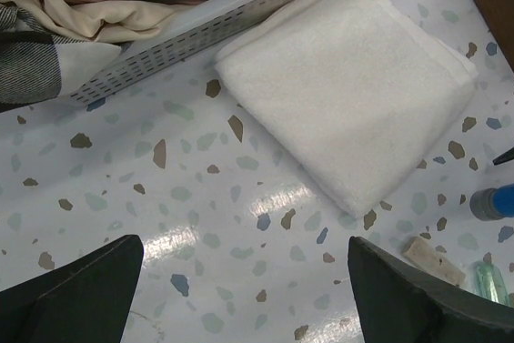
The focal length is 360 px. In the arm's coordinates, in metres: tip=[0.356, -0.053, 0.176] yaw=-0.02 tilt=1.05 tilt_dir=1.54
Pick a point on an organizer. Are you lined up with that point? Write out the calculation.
Organizer: at (197, 25)
Spot straight below the gripper: (247, 252)
Error right in the image ~ -0.034 m
Error up in the image ~ 0.146 m
Image right, in the arm's axes = (cos(yaw), sin(yaw)) = (cos(-0.02), sin(-0.02)) = (1.000, -0.020)
Image up, in the arm's axes = (-sin(yaw), cos(yaw)) = (0.020, 1.000)
Move = error right * image right + error up * image up = -0.034 * (1.000, -0.020) + 0.146 * (0.020, 1.000) = (-0.031, 0.147) m
Target = tip + move = (0.356, -0.053) + (-0.031, 0.147) = (0.325, 0.094) m
Length of the move = sqrt((-0.031)**2 + 0.147**2) = 0.150 m
Lined up (within 0.02 m)? 0.150 >= 0.02, so no
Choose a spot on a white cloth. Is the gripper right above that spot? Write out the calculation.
White cloth: at (357, 91)
Spot straight below the gripper: (247, 252)
Error right in the image ~ 0.095 m
Error up in the image ~ 0.138 m
Image right, in the arm's axes = (cos(yaw), sin(yaw)) = (cos(-0.02), sin(-0.02)) = (1.000, -0.020)
Image up, in the arm's axes = (-sin(yaw), cos(yaw)) = (0.020, 1.000)
Move = error right * image right + error up * image up = 0.095 * (1.000, -0.020) + 0.138 * (0.020, 1.000) = (0.098, 0.136) m
Target = tip + move = (0.356, -0.053) + (0.098, 0.136) = (0.454, 0.083) m
Length of the move = sqrt(0.098**2 + 0.136**2) = 0.168 m
Lined up (within 0.02 m)? 0.168 >= 0.02, so no
